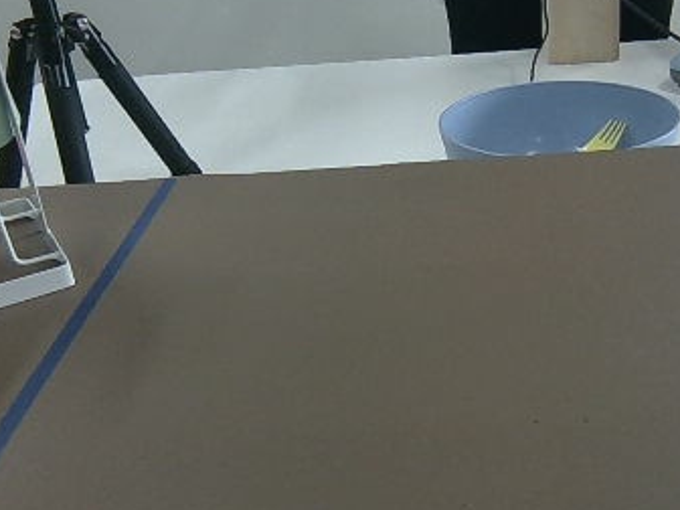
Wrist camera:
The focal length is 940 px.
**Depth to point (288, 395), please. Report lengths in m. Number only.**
0.44

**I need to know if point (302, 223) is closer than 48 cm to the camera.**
no

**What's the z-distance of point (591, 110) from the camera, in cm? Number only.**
82

